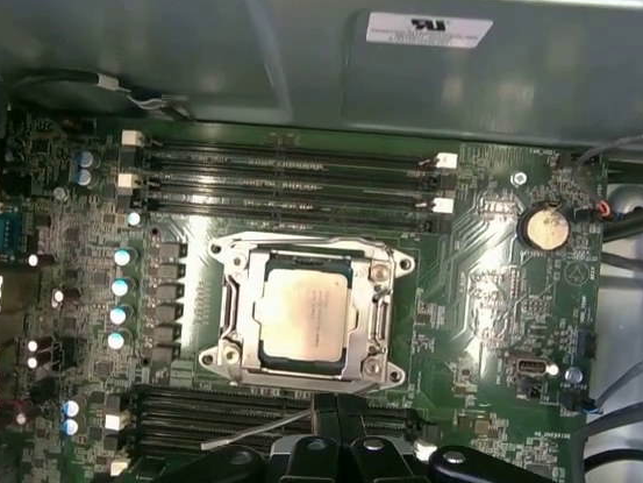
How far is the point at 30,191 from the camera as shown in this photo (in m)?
0.233

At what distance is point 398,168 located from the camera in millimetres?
229

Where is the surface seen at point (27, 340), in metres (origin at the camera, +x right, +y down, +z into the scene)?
(-0.152, 0.051, 0.232)

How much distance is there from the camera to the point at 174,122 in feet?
0.764

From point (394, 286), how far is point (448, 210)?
46 millimetres

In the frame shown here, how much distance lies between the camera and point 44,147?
0.233m

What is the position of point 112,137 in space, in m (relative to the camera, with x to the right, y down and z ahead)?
(-0.108, -0.053, 0.233)

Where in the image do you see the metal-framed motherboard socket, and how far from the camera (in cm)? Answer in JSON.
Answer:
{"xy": [238, 265], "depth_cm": 22.7}

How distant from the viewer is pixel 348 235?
9.14 inches

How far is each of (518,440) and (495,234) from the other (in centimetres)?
10.5

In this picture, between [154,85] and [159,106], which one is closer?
[154,85]

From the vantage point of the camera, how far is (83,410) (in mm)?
234

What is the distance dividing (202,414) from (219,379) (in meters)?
0.019

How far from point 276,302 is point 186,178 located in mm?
77

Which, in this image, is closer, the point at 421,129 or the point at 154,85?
the point at 154,85

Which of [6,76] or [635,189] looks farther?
[635,189]

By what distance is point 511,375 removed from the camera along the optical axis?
23.4cm

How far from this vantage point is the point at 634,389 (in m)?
0.247
